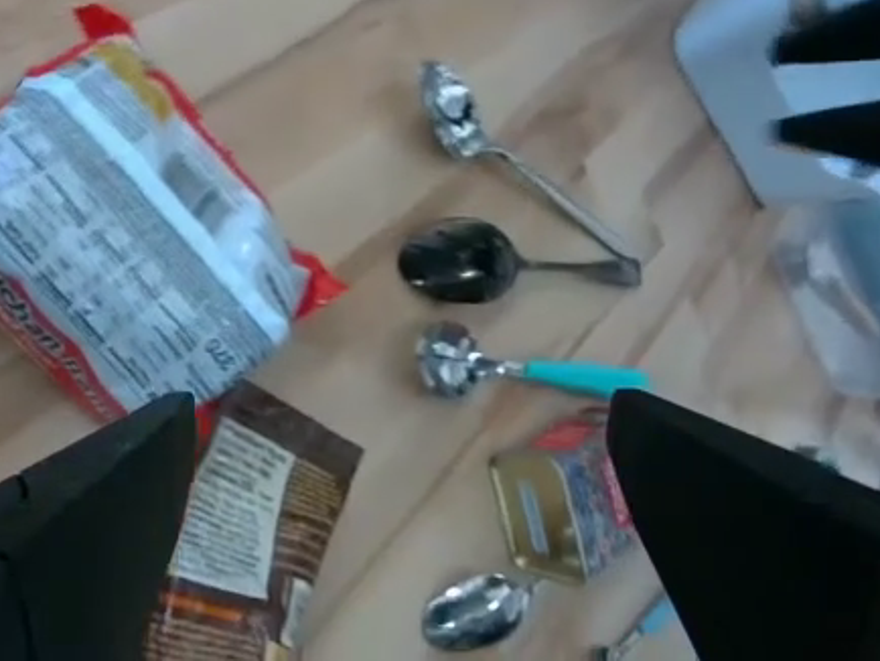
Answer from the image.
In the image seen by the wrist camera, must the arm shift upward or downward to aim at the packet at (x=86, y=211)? up
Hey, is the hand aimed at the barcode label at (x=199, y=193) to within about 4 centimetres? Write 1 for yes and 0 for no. 0
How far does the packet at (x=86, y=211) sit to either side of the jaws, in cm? 9.2 centimetres to the left
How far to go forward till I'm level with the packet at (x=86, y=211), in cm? 10.6 centimetres
